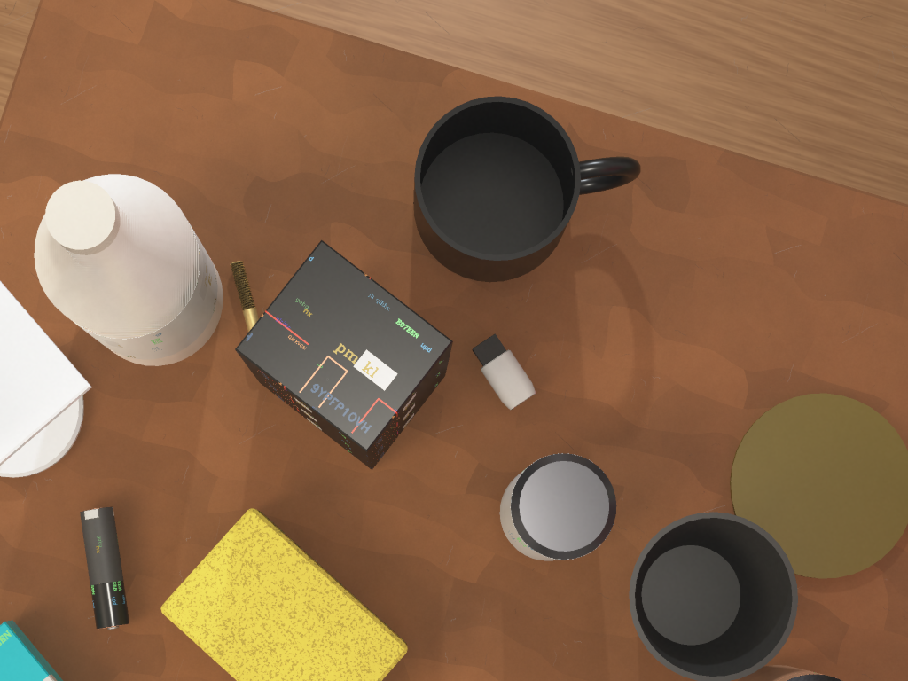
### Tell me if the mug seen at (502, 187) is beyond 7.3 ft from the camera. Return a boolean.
false

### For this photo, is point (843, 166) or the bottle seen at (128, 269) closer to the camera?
the bottle seen at (128, 269)

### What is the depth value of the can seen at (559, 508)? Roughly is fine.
4 ft

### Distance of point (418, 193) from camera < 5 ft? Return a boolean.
true

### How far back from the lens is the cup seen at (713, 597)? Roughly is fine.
4 ft

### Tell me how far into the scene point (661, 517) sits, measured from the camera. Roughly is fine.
4 ft

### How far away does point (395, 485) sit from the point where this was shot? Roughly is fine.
4 ft

